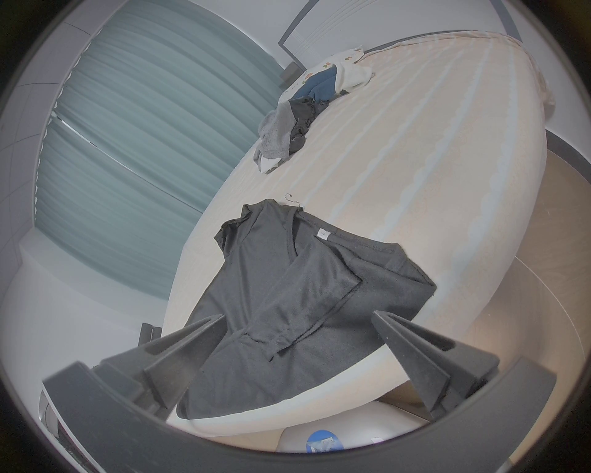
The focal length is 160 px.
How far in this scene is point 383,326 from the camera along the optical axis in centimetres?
7.5

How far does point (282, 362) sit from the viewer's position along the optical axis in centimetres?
15.5

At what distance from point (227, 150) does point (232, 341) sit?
5.440ft

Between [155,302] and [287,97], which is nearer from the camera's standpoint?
[287,97]

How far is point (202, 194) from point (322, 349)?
1811 millimetres

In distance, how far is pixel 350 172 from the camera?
0.23m

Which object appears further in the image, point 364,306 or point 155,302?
point 155,302

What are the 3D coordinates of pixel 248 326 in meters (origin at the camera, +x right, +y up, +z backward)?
(-0.068, -0.131, -0.209)

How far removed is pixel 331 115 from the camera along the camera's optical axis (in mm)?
387

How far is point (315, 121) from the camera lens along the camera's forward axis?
0.45 metres

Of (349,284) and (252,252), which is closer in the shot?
(349,284)

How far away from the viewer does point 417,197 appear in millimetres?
137

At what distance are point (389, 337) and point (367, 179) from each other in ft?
0.62

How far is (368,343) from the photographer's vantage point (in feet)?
0.37

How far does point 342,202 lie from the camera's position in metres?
0.21

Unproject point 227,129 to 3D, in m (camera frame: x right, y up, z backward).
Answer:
(-0.651, 1.034, -1.293)

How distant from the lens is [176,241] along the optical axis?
167.9 centimetres

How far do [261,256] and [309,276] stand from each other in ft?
0.44

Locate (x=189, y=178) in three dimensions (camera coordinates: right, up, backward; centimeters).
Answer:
(-108.2, 59.5, -139.3)

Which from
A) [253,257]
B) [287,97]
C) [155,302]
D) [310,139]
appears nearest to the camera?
[253,257]

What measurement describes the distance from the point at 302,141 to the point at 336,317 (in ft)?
1.42

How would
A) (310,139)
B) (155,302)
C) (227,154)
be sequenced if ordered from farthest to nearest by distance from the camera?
(155,302) > (227,154) > (310,139)

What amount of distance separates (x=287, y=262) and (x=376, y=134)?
0.841ft
